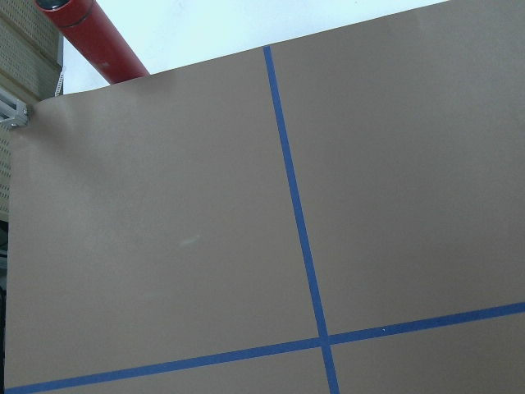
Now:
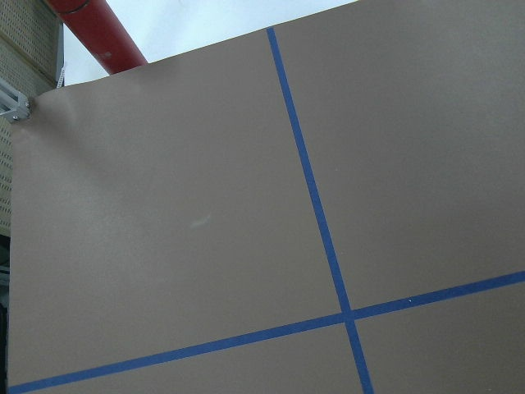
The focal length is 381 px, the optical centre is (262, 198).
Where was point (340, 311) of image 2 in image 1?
[317, 336]
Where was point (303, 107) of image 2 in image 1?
[294, 132]
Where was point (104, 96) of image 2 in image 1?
[101, 107]
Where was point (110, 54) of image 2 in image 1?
[108, 64]
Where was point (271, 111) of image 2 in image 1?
[264, 133]
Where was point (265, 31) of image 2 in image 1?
[262, 50]
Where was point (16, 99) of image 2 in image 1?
[15, 107]
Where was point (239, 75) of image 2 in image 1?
[234, 94]
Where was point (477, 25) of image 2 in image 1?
[471, 58]
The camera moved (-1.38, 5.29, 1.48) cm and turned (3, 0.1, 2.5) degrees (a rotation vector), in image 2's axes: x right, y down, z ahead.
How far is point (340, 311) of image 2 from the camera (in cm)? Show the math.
Match in image 1: (317, 336)
Lens distortion: small
With the camera's turn undone = (317, 336) rotated by (-3, -0.1, -2.5) degrees = (324, 356)
Parallax in y = 356 - 311 = 45 px
Pixels from centre = 356 - 198 = 158 px
Depth = (focal length · move down - pixels from centre · move ahead) / parallax = (381 · 5.29 - 158 · 1.48) / 45 = (2015.49 - 233.84) / 45 = 1781.65 / 45 = 39.6 cm
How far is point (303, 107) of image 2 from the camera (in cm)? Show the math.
Match in image 1: (294, 132)
Lens distortion: small
With the camera's turn undone = (294, 132) rotated by (-3, -0.1, -2.5) degrees = (291, 151)
Parallax in y = 151 - 107 = 44 px
Pixels from centre = 151 - 198 = -47 px
Depth = (focal length · move down - pixels from centre · move ahead) / parallax = (381 · 5.29 - (-47) · 1.48) / 44 = (2015.49 - (-69.56)) / 44 = 2085.05 / 44 = 47.4 cm
